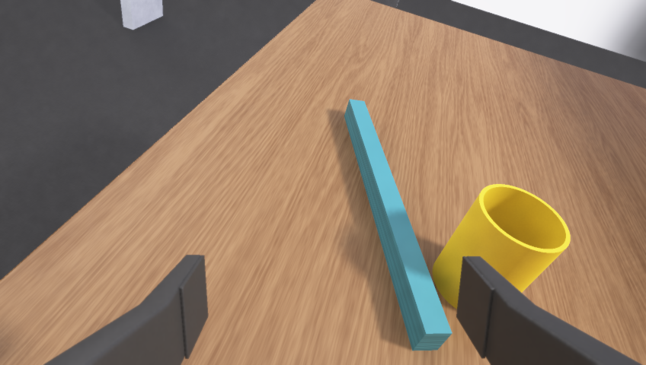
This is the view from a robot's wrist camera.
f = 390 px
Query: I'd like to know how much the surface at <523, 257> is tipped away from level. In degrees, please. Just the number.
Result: 90
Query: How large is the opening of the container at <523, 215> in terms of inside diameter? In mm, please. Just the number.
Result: 44
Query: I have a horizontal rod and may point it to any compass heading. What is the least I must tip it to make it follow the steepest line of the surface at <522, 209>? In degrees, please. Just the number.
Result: 90
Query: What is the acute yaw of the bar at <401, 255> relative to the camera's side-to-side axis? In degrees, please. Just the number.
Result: 83
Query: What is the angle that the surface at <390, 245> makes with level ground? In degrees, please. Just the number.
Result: 90
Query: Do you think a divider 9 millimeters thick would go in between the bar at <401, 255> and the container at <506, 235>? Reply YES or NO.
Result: YES
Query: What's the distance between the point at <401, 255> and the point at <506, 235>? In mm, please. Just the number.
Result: 59
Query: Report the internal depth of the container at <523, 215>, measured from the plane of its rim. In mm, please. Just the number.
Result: 59
